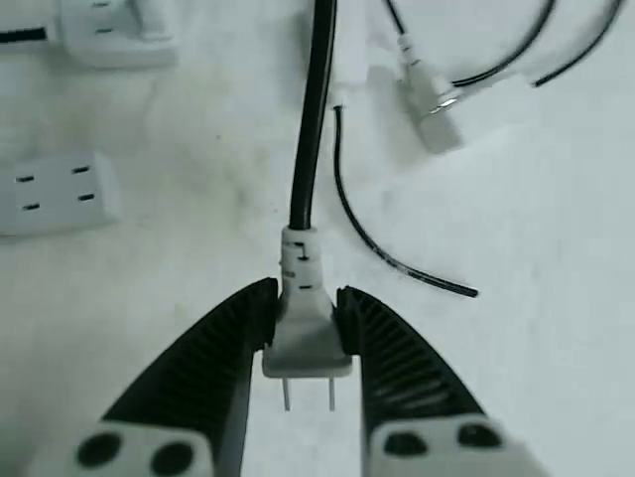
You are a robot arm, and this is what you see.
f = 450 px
Question: The white two-prong plug at (307, 343) from the spot at (619, 252), distance in m? Tell me briefly.
Answer: Roughly 0.20 m in a straight line.

Question: Is the white outlet socket at (60, 191) at less than 0.096 m from the camera? Answer yes or no.
Answer: No

Question: depth of the spot at (386, 364)
Answer in m. Tell me briefly.
Answer: Looks like 0.10 m.

Question: What's the depth of the white two-prong plug at (307, 343) in this frame in m? Answer in a sentence.
Answer: I'd say 0.12 m.

